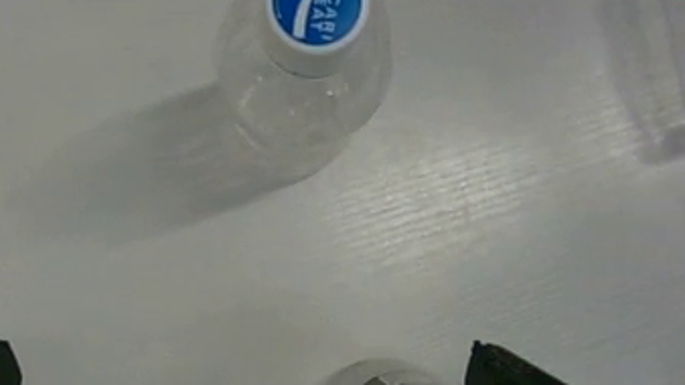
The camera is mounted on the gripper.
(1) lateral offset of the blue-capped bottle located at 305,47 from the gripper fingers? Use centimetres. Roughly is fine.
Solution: right: 2 cm
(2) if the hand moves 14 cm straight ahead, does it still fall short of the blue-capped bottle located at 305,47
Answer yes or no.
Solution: no
